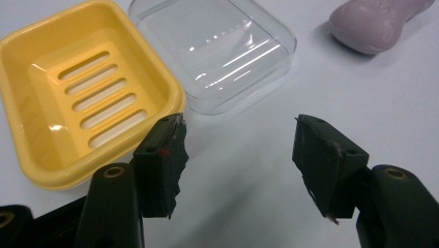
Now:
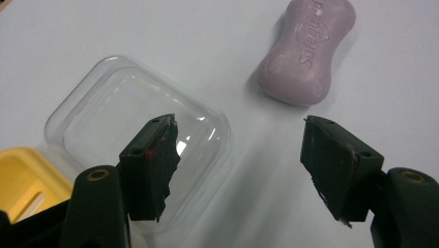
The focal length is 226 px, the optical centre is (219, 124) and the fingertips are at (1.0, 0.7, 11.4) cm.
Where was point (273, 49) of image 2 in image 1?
out of view
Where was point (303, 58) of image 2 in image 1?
[382, 5]
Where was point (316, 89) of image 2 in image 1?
[387, 33]
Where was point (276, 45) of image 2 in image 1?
out of view
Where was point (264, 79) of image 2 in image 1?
[340, 15]
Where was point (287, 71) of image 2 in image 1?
[364, 12]
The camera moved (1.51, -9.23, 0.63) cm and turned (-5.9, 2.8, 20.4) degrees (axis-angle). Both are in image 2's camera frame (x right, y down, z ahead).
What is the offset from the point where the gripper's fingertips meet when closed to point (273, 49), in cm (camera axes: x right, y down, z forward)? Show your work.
Same point in image 1: out of view, so can't triangulate
Depth ≈ 15.8 cm
Right of the camera = (x - centre x) · depth / focal length = (273 - 219) · 15.8 / 226 = 3.8 cm
Down from the camera = (y - centre y) · depth / focal length = (49 - 124) · 15.8 / 226 = -5.2 cm
Offset = (right, down, depth) - fingertips = (3.8, -5.2, 15.8) - (1.0, 0.7, 11.4) = (2.8, -5.9, 4.4) cm
Between the fingers? no
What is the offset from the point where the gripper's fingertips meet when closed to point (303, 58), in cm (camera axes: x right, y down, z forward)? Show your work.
Same point in image 1: (382, 5)
Lens distortion: small
Corrected for the turn = (382, 5) rotated by (5.9, -2.8, -20.4) degrees = (320, -73)
Shift in y = -73 - 58 = -131 px
Pixels from centre = -73 - 124 = -197 px
Depth = (focal length · move down - pixels from centre · move ahead) / shift = (226 · (-9.23) - (-197) · 0.63) / (-131) = (-2085.98 - (-124.11)) / (-131) = -1961.87 / (-131) = 15.0 cm
Right of the camera = (x - centre x) · depth / focal length = (303 - 219) · 15.0 / 226 = 5.6 cm
Down from the camera = (y - centre y) · depth / focal length = (58 - 124) · 15.0 / 226 = -4.4 cm
Offset = (right, down, depth) - fingertips = (5.6, -4.4, 15.0) - (1.0, 0.7, 11.4) = (4.6, -5.1, 3.6) cm
Between the fingers? no
